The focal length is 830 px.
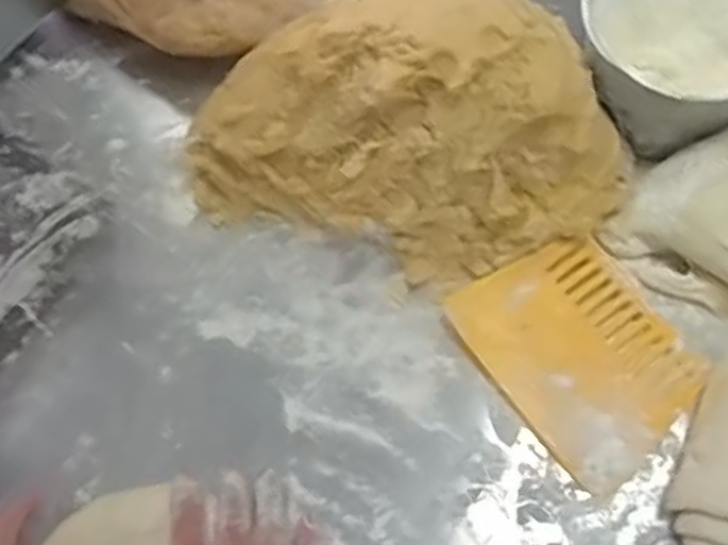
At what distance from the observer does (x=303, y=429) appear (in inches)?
22.26

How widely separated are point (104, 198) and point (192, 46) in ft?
0.448

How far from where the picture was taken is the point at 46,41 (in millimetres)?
747

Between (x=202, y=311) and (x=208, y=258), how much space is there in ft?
0.142

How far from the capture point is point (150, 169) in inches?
26.46

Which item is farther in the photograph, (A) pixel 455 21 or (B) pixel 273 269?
(B) pixel 273 269

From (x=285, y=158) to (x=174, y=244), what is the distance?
0.359 feet

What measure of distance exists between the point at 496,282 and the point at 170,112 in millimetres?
306

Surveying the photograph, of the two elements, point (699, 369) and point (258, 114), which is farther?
point (258, 114)

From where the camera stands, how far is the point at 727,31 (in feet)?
2.030

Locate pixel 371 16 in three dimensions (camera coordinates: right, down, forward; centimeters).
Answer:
(0.6, -17.2, 56.8)

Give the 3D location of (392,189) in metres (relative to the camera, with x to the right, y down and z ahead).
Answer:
(0.021, -0.058, 0.585)

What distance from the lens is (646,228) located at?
0.578 meters

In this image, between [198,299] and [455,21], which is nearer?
[455,21]

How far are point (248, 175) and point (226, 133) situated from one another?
37 mm

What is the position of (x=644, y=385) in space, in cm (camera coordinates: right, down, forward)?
(19.0, 7.6, 54.7)

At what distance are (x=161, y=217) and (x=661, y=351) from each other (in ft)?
1.257

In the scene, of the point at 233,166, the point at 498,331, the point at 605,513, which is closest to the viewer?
the point at 605,513

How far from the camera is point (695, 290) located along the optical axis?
56.8 cm

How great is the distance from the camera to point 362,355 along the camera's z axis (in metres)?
0.584

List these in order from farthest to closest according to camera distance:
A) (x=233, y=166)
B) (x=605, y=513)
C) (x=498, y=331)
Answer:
(x=233, y=166)
(x=498, y=331)
(x=605, y=513)

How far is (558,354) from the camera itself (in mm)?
564

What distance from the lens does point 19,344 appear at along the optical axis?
0.617 metres
